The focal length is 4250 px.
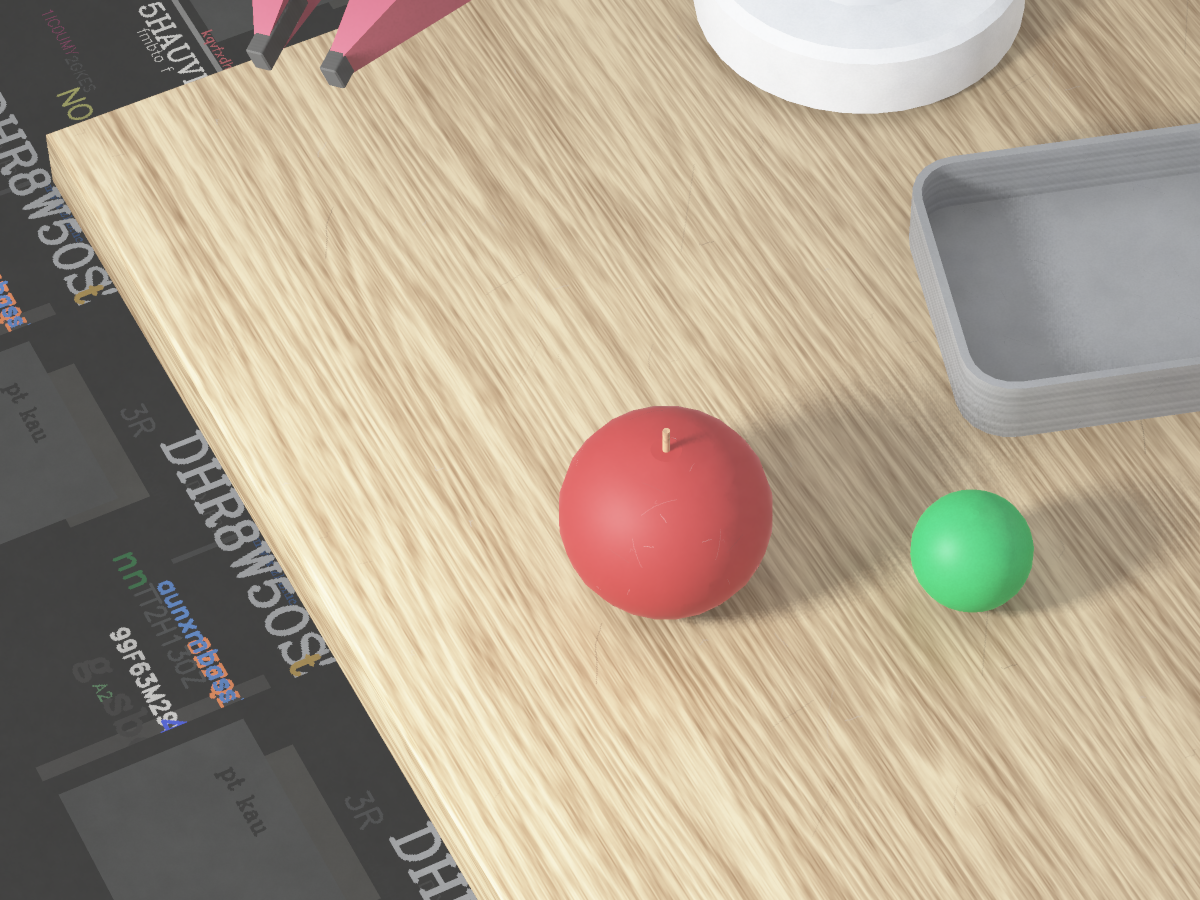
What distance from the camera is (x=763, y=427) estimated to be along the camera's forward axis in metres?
1.541

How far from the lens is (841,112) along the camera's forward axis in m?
1.634

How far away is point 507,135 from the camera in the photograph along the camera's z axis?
1.634m

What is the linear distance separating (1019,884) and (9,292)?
1.488 meters

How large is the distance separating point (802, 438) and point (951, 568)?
10.2 cm

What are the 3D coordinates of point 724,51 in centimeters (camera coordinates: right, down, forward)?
(4.8, -15.5, 164.8)

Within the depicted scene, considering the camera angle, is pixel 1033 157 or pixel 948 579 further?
pixel 1033 157

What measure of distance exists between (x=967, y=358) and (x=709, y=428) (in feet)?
0.391

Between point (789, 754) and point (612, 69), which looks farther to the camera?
point (612, 69)

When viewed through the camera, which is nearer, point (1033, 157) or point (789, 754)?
point (789, 754)

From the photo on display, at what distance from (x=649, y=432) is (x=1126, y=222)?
0.808 ft

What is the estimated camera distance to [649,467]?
1.442 meters

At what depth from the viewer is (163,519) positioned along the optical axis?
266.4 cm

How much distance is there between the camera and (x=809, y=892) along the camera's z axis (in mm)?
1414

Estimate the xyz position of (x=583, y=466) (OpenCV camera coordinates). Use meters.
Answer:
(-0.006, 0.006, 1.456)

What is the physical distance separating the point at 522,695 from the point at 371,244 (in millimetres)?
218

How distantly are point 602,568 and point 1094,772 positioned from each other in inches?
7.12

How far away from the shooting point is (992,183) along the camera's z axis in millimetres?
1599

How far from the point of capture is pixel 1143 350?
61.37 inches

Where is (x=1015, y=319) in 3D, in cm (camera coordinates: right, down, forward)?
(15.3, -4.8, 156.9)

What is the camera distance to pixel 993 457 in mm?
1531
